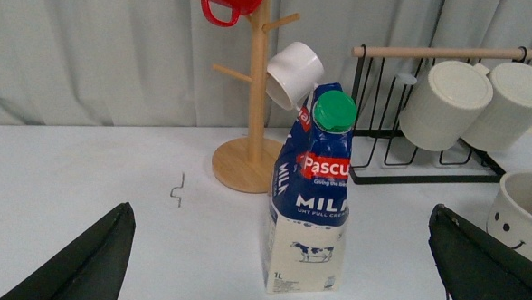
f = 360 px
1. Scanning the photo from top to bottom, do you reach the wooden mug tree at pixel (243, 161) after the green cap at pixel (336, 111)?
Yes
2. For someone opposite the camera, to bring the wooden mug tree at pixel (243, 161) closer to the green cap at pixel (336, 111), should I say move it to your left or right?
Left
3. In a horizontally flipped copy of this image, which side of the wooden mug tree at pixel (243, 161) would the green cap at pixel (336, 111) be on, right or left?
Left
